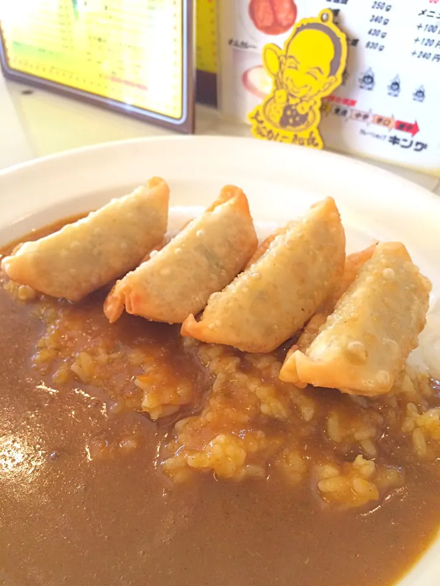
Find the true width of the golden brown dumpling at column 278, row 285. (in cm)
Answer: Around 3.2 cm
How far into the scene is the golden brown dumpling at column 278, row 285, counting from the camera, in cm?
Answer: Around 30.6 cm
